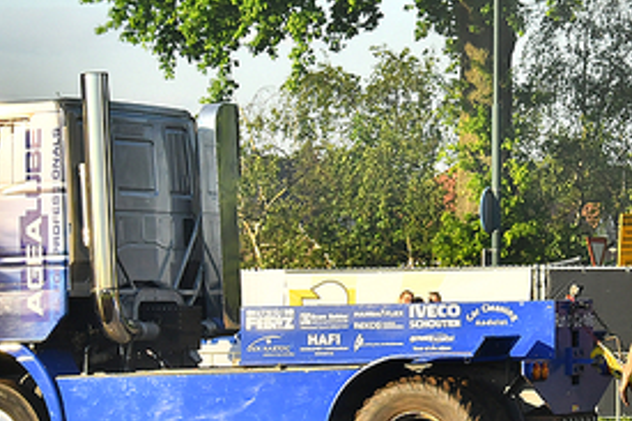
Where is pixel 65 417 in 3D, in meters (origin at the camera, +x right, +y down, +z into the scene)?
(-1.92, 1.60, 13.09)

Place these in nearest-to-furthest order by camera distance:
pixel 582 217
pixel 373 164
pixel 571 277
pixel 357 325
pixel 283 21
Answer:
1. pixel 357 325
2. pixel 571 277
3. pixel 283 21
4. pixel 582 217
5. pixel 373 164

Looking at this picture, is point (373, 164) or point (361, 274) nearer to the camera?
point (361, 274)

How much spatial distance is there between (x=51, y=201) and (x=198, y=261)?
5.15 ft

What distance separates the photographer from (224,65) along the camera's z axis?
31.9m

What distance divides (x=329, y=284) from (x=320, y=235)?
57.4ft

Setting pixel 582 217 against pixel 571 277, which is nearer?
pixel 571 277

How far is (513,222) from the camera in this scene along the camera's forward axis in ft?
102

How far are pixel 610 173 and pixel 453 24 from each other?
12213mm

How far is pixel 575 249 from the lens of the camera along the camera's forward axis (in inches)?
1305

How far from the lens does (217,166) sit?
46.4ft

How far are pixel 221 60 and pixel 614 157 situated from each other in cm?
1583

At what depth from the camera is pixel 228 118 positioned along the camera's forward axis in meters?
14.3

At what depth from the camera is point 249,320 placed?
12678 mm

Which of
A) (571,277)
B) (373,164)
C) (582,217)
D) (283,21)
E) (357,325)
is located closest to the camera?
(357,325)

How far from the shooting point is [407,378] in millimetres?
12318

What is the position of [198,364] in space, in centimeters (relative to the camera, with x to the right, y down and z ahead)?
(-97, 128, 1398)

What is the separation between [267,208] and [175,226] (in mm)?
35079

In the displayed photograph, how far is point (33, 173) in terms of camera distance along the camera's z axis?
1299 centimetres

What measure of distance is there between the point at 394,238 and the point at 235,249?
25.4 m

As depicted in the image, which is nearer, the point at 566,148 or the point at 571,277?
the point at 571,277

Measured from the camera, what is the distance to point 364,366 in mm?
12303

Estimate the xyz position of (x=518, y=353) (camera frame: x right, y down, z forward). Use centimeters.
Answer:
(147, 104, 1203)
